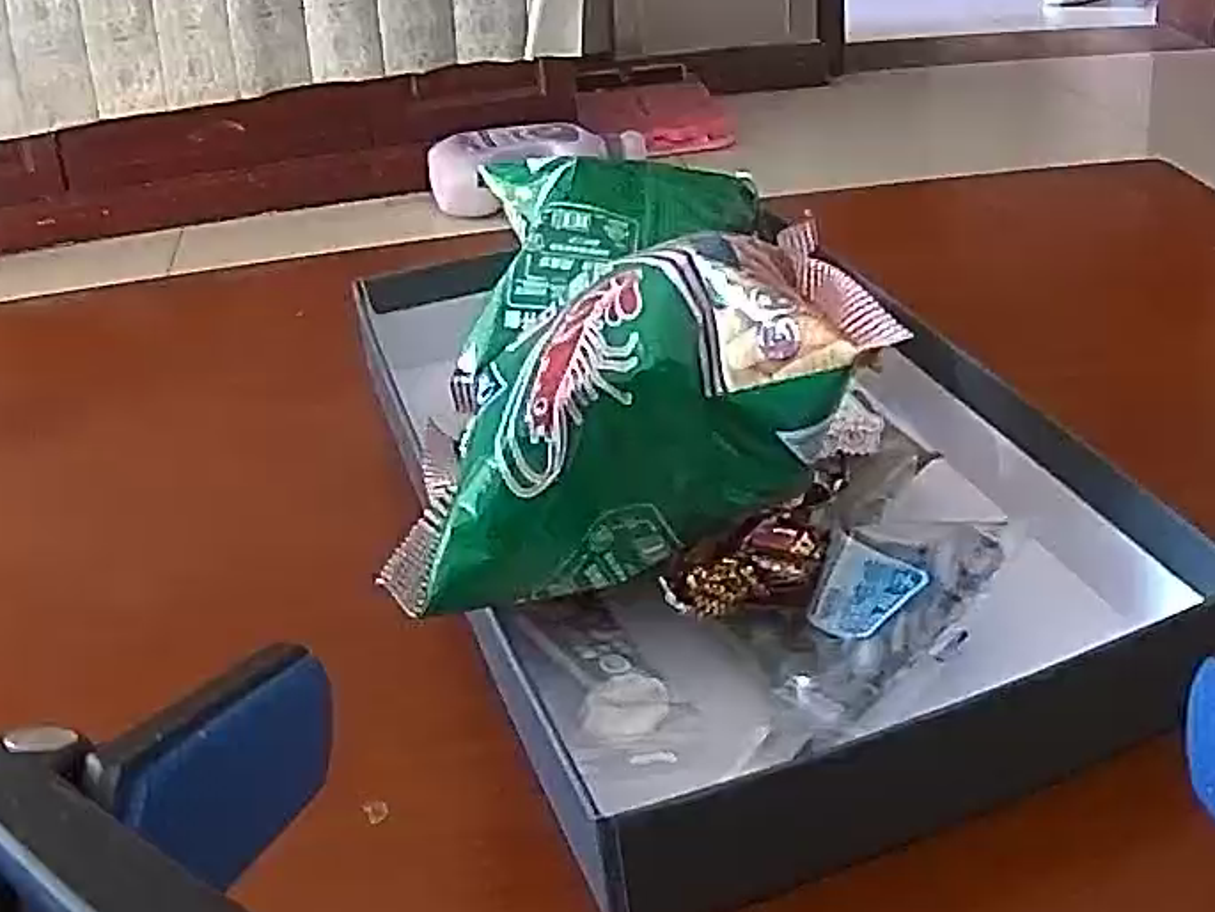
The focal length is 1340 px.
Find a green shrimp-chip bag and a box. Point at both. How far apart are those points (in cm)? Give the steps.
Green shrimp-chip bag: pixel (673, 401), depth: about 30.9 cm
Box: pixel (1086, 666), depth: about 29.2 cm
Offset in the image plane: about 11.2 cm
Depth offset = 30.9 - 29.2 = 1.7 cm
Total distance = sqrt(offset in the image plane^2 + depth offset^2) = sqrt(11.2^2 + 1.7^2) = 11.3 cm
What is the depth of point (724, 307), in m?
0.304
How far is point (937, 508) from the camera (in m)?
0.409
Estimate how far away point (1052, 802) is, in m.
0.303
